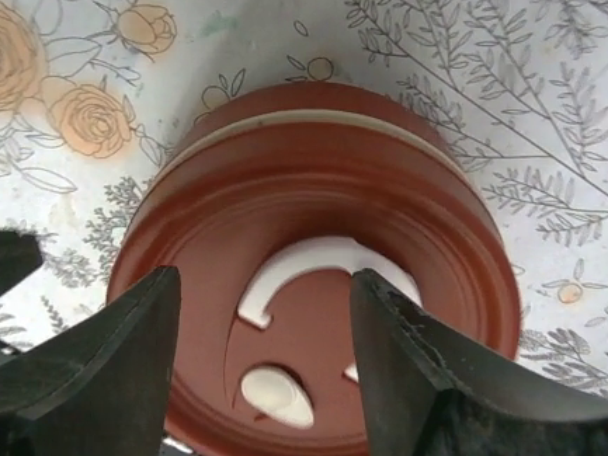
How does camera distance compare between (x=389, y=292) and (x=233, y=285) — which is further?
(x=233, y=285)

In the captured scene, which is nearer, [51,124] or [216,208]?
[216,208]

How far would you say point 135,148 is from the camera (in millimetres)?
212

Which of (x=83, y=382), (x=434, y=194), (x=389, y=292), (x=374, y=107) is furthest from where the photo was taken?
(x=374, y=107)

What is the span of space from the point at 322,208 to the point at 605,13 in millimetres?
113

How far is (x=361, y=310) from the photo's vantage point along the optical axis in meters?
0.14

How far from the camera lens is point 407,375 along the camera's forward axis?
91mm

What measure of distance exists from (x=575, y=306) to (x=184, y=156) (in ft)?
0.55

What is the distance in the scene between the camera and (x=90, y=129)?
0.685ft

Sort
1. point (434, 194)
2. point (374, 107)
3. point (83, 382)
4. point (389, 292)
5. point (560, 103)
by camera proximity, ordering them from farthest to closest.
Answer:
point (560, 103) → point (374, 107) → point (434, 194) → point (389, 292) → point (83, 382)

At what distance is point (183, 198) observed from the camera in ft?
0.50

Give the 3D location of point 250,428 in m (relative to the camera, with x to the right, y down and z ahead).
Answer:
(-0.017, 0.062, 0.188)

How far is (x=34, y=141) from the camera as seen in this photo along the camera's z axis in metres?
0.21

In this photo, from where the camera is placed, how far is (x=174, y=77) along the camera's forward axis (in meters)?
0.20

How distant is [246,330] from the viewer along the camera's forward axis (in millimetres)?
167

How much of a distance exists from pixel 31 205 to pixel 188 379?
9.8 centimetres

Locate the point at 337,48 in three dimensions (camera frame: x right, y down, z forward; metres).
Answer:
(0.011, -0.058, 0.195)

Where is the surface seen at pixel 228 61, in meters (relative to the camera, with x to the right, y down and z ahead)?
(-0.025, -0.055, 0.196)

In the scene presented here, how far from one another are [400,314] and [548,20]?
0.419ft

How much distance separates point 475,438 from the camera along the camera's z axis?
63mm

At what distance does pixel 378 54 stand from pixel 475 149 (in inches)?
1.89

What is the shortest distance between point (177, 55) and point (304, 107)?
0.187ft

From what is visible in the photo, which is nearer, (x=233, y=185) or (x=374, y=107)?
(x=233, y=185)
